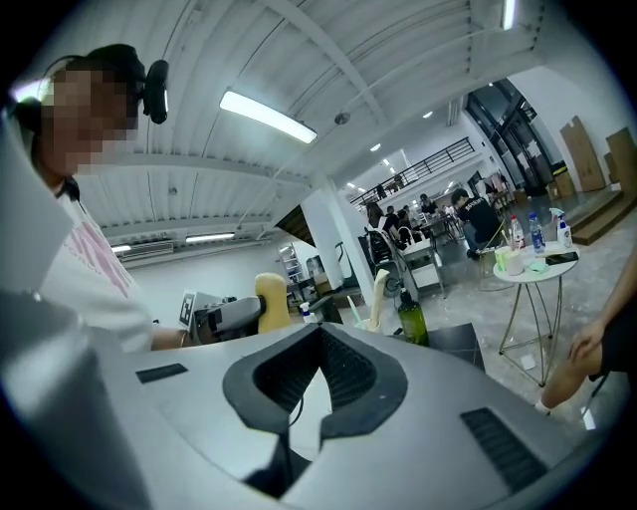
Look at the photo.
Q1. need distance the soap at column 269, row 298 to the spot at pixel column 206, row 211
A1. It's about 353 cm.

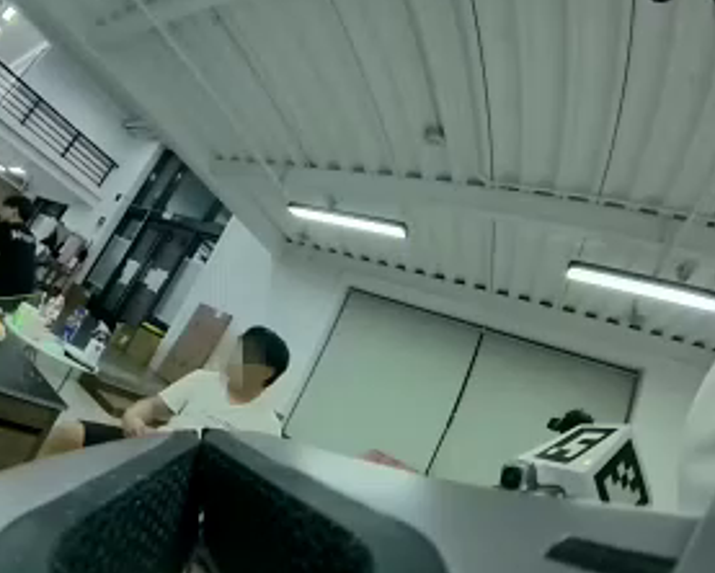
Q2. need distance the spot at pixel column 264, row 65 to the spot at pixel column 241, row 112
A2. It's about 72 cm.

